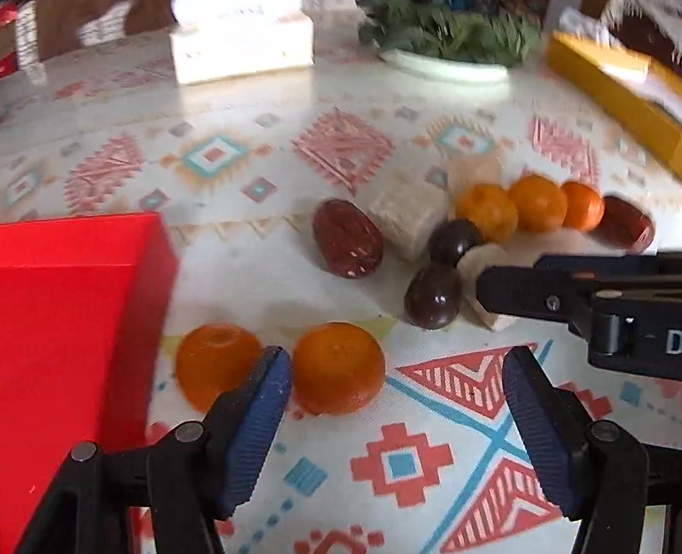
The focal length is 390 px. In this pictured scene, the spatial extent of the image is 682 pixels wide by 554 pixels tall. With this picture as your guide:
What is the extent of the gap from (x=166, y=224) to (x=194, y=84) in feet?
0.684

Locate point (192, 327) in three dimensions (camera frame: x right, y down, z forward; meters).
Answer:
(-0.069, 0.024, 0.171)

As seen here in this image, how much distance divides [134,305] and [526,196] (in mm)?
194

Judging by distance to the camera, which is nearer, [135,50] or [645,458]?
[645,458]

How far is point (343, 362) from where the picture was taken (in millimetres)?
132

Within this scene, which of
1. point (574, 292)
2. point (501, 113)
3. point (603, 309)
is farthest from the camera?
point (501, 113)

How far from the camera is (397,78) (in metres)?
0.346

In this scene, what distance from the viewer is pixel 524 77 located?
0.376 metres

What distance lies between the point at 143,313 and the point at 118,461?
86mm

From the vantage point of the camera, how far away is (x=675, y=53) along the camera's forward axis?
898 mm

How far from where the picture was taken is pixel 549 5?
7.336 ft

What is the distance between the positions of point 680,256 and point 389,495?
15.0cm

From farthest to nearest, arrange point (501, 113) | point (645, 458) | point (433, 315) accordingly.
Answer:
point (501, 113)
point (433, 315)
point (645, 458)

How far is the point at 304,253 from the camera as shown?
7.86 inches

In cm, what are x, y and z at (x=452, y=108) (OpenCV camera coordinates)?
(9.4, -14.6, 30.7)

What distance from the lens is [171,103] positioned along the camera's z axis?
0.315 metres

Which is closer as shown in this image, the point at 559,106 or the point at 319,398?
the point at 319,398

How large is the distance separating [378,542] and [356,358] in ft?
0.225

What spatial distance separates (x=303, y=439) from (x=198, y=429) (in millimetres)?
69

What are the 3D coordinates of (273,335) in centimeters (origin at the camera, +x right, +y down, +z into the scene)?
(-3.0, 2.6, 16.9)

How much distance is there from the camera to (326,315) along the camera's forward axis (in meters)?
0.176

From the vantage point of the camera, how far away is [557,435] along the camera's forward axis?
0.228ft
